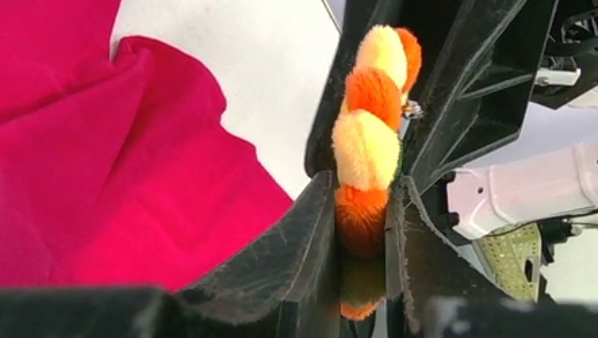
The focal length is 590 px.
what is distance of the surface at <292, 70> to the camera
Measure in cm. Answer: 67.3
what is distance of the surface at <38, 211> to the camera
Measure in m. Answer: 0.362
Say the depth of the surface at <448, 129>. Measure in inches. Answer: 6.9
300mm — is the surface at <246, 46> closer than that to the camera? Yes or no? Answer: No
